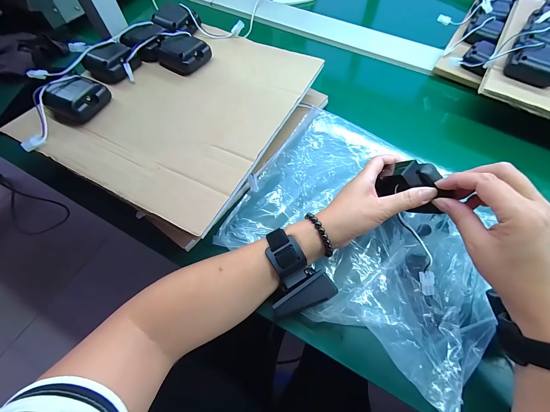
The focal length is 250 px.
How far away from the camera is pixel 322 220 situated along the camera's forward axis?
0.27 metres

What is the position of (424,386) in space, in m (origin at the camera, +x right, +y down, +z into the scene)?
(0.135, 0.163, 0.225)

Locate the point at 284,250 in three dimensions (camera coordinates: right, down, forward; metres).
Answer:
(0.010, 0.046, 0.259)

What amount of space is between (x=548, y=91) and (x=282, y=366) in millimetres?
671

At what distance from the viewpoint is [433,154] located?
0.57 metres

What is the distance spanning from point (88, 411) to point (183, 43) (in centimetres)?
45.6

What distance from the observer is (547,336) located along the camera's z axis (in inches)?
7.57

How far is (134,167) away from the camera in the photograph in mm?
313

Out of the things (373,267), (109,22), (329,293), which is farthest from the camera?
(109,22)

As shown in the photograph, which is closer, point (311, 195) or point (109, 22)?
point (311, 195)

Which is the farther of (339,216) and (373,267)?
(373,267)

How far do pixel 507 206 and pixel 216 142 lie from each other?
31.5 centimetres

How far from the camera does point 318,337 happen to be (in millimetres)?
284

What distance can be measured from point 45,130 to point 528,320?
56.0 centimetres

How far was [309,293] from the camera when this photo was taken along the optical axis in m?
0.27

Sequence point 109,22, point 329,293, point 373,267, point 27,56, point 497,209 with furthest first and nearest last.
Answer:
point 27,56 → point 109,22 → point 373,267 → point 329,293 → point 497,209

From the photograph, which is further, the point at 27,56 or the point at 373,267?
the point at 27,56

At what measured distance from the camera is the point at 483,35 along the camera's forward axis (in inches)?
19.22

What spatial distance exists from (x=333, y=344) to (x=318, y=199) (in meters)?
0.18

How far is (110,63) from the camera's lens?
374 mm

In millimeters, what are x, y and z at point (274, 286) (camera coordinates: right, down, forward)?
(-1, 89, 275)

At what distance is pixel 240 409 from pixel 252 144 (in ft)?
1.32

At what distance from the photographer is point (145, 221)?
1.102 feet
